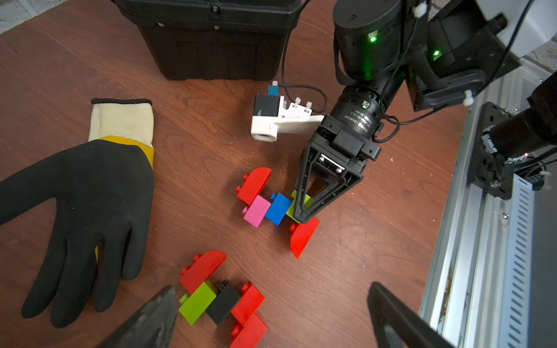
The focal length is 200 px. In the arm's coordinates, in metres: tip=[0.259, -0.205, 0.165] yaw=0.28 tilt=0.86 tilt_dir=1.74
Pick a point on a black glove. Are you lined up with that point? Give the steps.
Black glove: at (84, 204)
Where the gripper would land if lowered straight down: (258, 274)
Offset right in the picture ≈ -0.199 m
Offset up in the picture ≈ 0.070 m
Picture right, in the arm's axes = (cos(yaw), sin(yaw)) = (cos(0.28), sin(0.28)) = (0.961, 0.276)
Picture up, in the arm's axes = (-sin(yaw), cos(yaw)) = (-0.276, 0.961)
Move = offset right × picture right + offset up × picture up = -0.199 × (0.961, 0.276) + 0.070 × (-0.276, 0.961) = (-0.211, 0.012) m
Target = tip + move = (0.259, -0.205) + (-0.211, 0.012) = (0.048, -0.193) m
Length of the move = √((-0.211)² + 0.012²) = 0.211 m
Lined up (within 0.02 m)? 0.211 ≥ 0.02, so no
